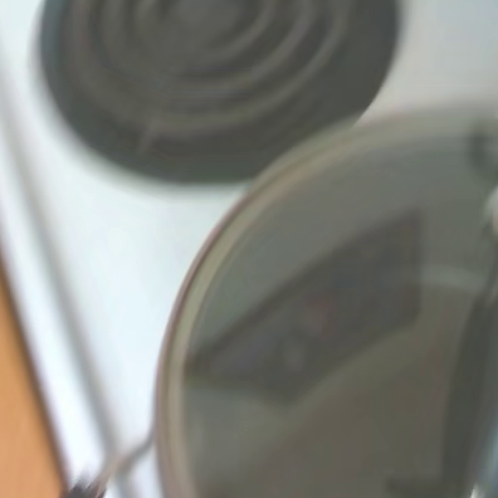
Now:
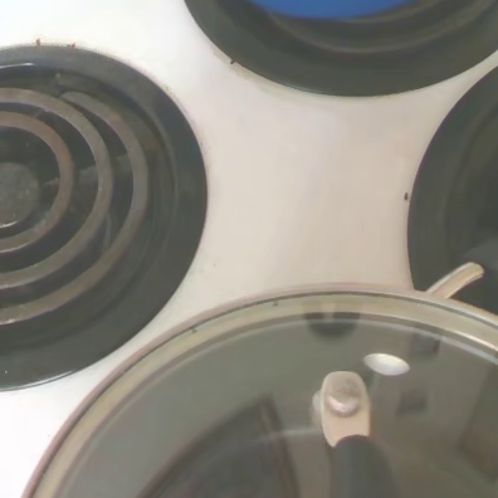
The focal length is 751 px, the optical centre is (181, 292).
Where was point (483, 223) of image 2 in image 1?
out of view
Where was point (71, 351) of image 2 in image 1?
[244, 164]
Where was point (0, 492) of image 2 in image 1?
[161, 273]
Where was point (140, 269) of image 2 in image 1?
[322, 101]
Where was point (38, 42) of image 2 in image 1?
out of view
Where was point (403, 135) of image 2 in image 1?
out of view
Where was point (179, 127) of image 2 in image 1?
out of view
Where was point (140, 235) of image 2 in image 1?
[328, 70]
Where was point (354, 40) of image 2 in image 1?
out of view
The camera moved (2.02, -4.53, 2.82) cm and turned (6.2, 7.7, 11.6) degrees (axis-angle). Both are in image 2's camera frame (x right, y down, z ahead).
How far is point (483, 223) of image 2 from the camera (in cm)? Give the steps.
Match in image 1: out of view, so can't triangulate
Estimated depth ≈ 32.4 cm
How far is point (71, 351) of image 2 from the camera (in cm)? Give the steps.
Match in image 1: (244, 164)
Lens distortion: small
With the camera's turn undone = (244, 164) rotated by (-6.2, -7.7, -11.6) degrees = (125, 246)
Parallax in y = 246 - 351 = -105 px
Pixels from centre = 246 - 292 = -46 px
Depth = (focal length * move down - pixels from centre * move ahead) / parallax = (751 * (-4.53) - (-46) * 2.82) / (-105) = (-3402.03 - (-129.72)) / (-105) = -3272.31 / (-105) = 31.2 cm
